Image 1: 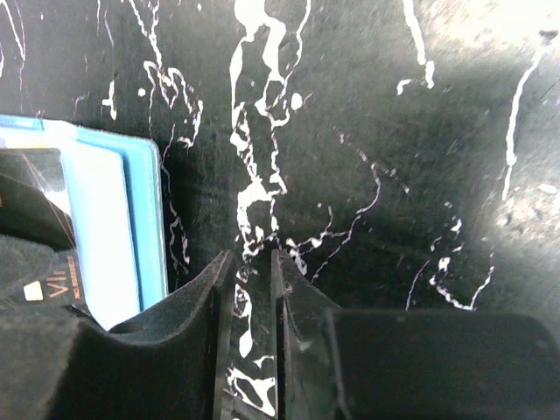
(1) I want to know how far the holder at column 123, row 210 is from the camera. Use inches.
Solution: Approx. 6.3 in.
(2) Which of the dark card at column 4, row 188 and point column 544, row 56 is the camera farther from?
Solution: The dark card at column 4, row 188.
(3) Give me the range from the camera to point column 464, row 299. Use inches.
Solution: Approx. 4.9 in.
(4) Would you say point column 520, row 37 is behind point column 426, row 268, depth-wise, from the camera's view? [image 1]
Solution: No.
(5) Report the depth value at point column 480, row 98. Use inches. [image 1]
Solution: Approx. 4.2 in.
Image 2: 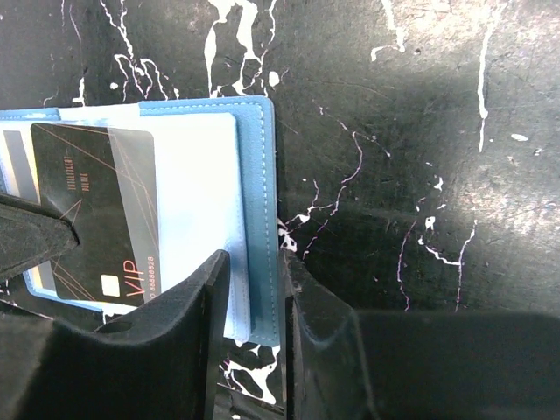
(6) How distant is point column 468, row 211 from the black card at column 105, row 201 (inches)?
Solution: Approx. 5.8 in.
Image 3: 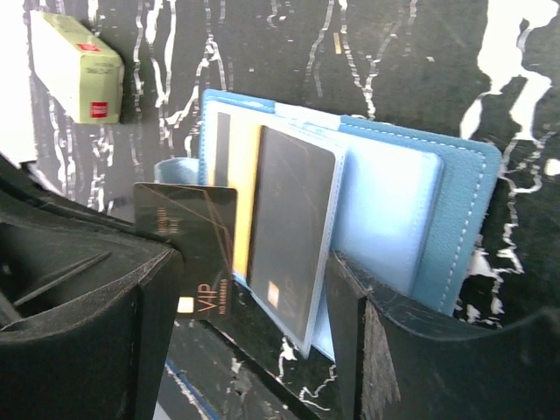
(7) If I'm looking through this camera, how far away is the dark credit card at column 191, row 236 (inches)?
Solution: Approx. 7.9 in.
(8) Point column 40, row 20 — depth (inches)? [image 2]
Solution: Approx. 6.4 in.
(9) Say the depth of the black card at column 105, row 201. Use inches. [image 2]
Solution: Approx. 6.6 in.
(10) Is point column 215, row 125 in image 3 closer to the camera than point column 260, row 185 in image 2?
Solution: No.
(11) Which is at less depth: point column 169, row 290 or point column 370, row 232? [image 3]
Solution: Point column 169, row 290.
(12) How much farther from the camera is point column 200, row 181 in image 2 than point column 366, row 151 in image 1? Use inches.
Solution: 1.1 in.
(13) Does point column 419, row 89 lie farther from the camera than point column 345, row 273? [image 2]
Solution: No.
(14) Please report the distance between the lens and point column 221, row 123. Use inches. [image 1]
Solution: Approx. 5.8 in.
